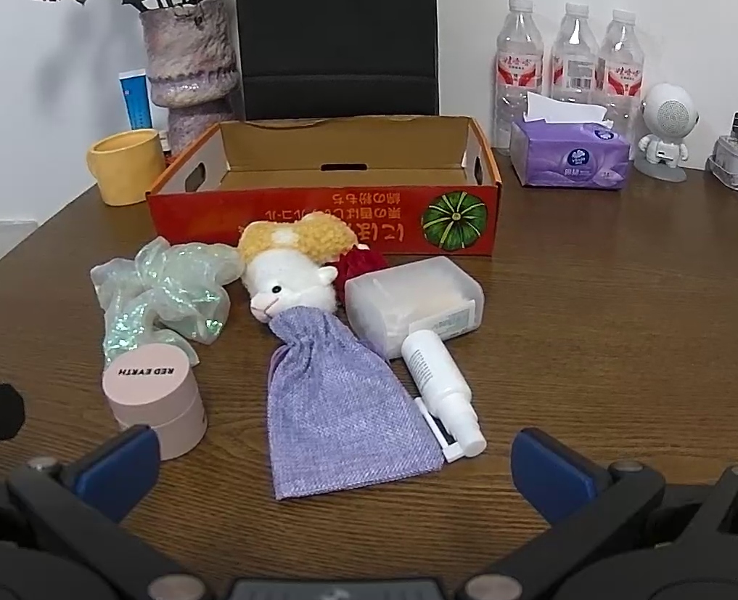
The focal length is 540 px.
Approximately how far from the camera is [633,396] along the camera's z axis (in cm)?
34.3

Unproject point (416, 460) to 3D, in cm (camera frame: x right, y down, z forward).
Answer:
(2.8, 9.2, 29.9)

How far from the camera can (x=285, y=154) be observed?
2.254 feet

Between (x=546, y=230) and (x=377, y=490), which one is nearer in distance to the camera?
(x=377, y=490)

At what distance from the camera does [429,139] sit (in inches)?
26.09

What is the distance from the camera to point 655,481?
3.16 inches

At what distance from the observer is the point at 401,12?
0.59 meters

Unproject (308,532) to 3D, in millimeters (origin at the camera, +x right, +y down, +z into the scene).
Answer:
(-31, 124, 268)

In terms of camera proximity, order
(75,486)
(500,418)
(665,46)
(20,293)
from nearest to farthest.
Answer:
(75,486) → (500,418) → (20,293) → (665,46)

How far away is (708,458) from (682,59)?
2.064 ft

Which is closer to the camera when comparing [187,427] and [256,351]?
[187,427]

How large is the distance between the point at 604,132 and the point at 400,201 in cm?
32.4

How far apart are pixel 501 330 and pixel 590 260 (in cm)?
15.5

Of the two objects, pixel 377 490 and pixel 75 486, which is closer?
pixel 75 486

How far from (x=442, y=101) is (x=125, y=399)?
2.124 feet

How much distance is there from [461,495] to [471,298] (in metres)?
0.15

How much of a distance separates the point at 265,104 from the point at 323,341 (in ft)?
1.46

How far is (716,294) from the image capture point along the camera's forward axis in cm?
43.9

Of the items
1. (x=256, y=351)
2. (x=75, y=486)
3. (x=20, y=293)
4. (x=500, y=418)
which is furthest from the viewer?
(x=20, y=293)

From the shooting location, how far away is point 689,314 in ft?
1.37

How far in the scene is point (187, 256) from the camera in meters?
0.41

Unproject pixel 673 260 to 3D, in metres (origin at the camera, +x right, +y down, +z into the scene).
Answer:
(0.313, -0.041, 0.491)

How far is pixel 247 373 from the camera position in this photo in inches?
14.80
